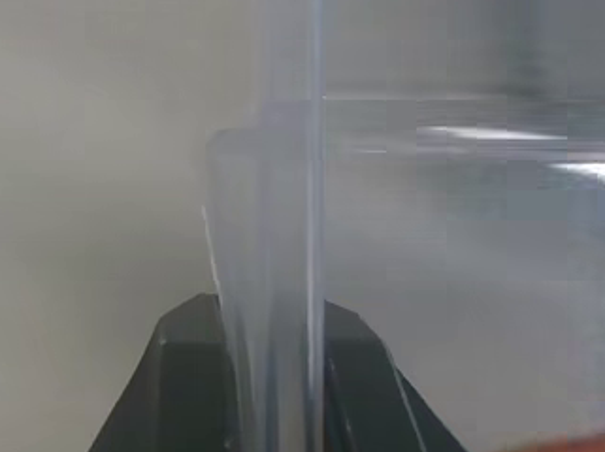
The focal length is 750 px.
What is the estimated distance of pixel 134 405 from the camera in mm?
68

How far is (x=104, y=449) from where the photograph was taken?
0.212 feet

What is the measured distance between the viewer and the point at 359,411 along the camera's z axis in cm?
7.1

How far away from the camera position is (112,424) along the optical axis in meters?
0.067
